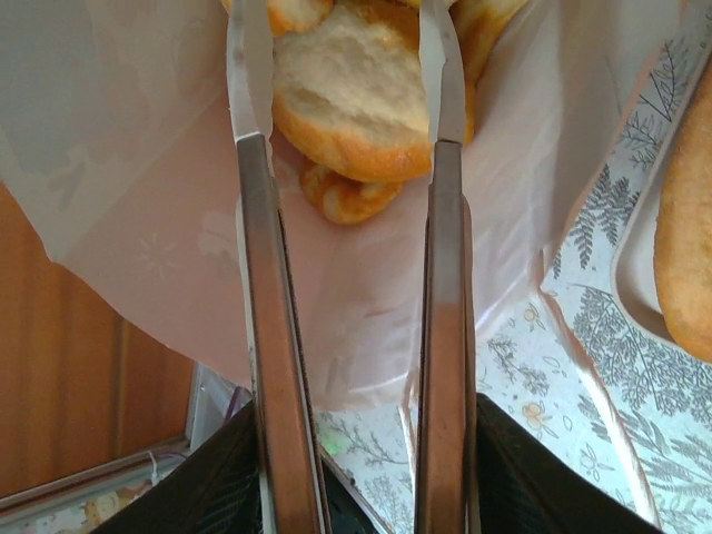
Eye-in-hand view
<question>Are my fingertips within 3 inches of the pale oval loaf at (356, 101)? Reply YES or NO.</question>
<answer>NO</answer>
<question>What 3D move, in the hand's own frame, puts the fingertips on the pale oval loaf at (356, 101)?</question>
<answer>left by 0.1 inches, up by 2.0 inches and forward by 5.9 inches</answer>
